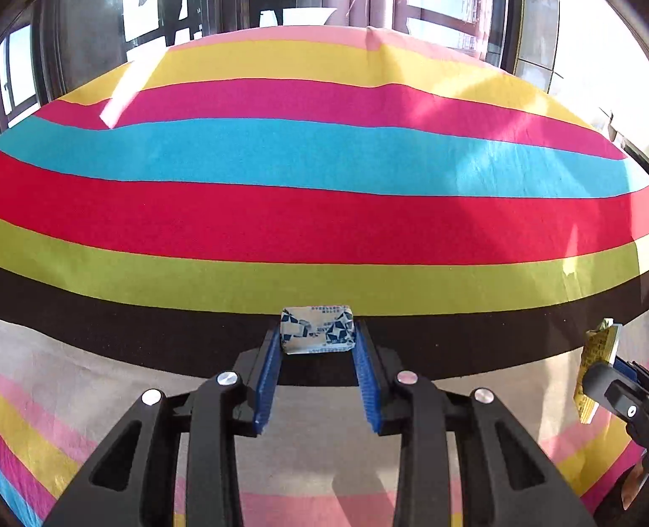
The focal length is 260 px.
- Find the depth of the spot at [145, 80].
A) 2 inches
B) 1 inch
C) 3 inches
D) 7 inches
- D)
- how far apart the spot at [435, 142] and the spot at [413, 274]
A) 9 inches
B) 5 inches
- B)
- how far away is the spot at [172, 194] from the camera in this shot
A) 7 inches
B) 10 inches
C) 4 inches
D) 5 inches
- A)
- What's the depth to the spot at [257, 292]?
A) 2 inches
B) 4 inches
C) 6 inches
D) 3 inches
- C)
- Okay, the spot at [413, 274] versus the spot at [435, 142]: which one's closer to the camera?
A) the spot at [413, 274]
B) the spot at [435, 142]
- A)
